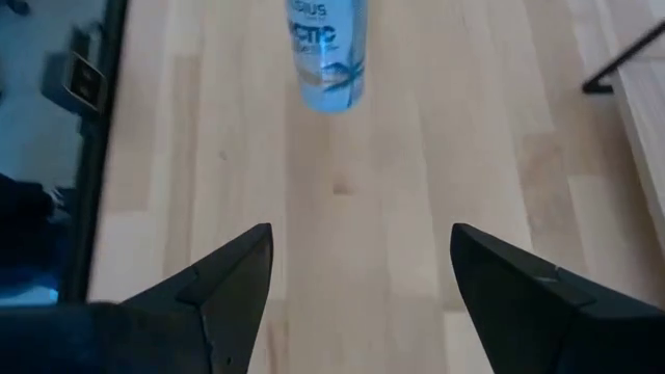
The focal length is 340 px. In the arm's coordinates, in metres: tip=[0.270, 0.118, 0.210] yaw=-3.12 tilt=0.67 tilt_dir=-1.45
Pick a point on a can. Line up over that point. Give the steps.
Can: pixel (328, 47)
Where the gripper would land: (359, 276)
Error right in the image ≈ -0.018 m
Error up in the image ≈ 0.141 m
Image right, in the arm's axes = (cos(yaw), sin(yaw)) = (cos(-3.12), sin(-3.12)) = (-1.000, -0.022)
Image up, in the arm's axes = (-sin(yaw), cos(yaw)) = (0.022, -1.000)
Move = error right × image right + error up × image up = -0.018 × (-1.000, -0.022) + 0.141 × (0.022, -1.000) = (0.021, -0.141) m
Goal = tip + move = (0.270, 0.118) + (0.021, -0.141) = (0.291, -0.023) m
Distance to move = √(0.021² + (-0.141)²) = 0.143 m
Lined up before moving (within 0.02 m)? 0.143 ≥ 0.02, so no
